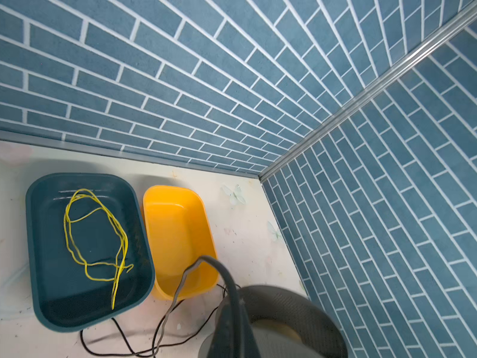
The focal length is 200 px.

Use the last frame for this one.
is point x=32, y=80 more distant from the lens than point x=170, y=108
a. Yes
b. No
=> b
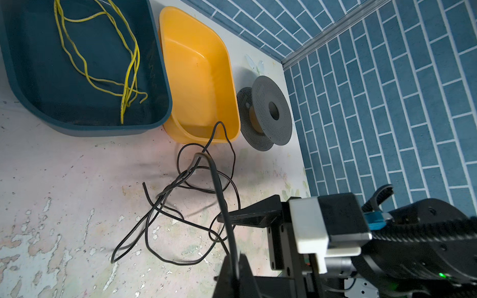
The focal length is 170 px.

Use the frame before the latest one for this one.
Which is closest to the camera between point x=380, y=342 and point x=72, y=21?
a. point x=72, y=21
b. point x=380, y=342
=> a
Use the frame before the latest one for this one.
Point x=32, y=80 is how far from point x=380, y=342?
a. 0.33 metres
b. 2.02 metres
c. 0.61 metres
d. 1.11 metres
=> d
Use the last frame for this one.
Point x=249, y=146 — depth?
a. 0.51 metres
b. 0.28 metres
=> a
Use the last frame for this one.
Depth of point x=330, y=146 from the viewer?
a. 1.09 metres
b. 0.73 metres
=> b
